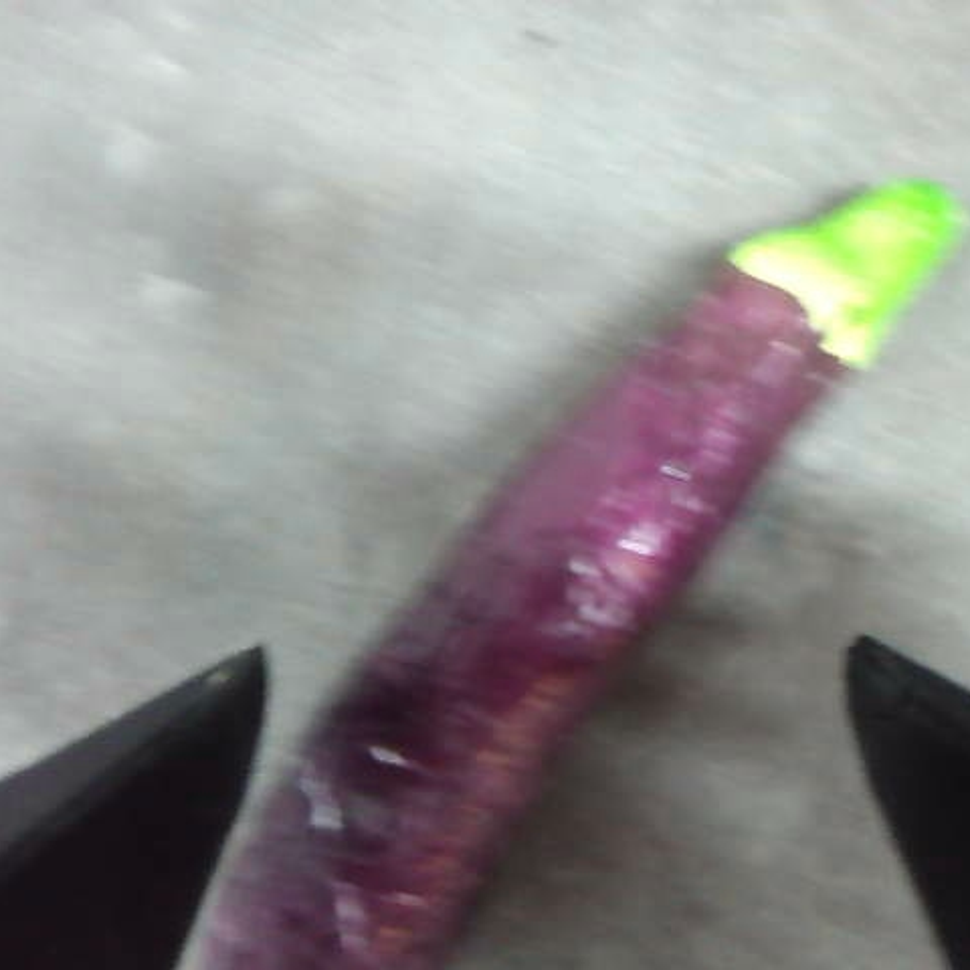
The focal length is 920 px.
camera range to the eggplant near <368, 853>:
14 cm
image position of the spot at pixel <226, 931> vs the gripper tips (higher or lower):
lower
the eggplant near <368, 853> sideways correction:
left: 3 cm
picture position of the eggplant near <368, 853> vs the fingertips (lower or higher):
lower
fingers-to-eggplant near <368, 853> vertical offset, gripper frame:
down: 3 cm
